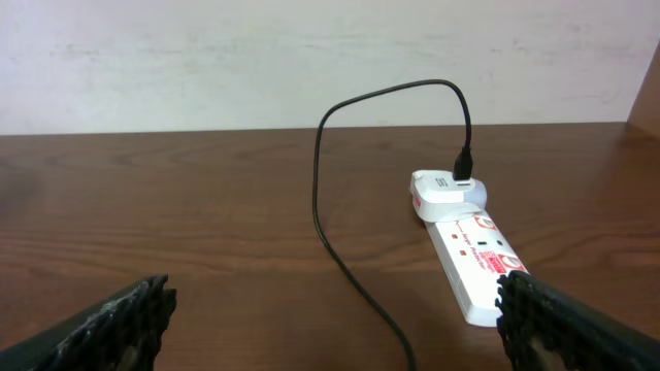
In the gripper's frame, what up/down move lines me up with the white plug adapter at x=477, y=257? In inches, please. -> Down: 4.3 inches.
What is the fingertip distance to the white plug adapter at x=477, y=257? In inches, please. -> 9.5 inches.
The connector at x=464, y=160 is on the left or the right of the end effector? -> Right.
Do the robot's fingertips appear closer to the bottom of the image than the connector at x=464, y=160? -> Yes.
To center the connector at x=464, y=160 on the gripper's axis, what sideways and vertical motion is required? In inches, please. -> Right: 5.4 inches / down: 1.9 inches.
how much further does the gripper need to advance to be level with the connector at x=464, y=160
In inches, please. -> 9.7 inches.
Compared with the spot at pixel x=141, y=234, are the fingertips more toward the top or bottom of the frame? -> Bottom.
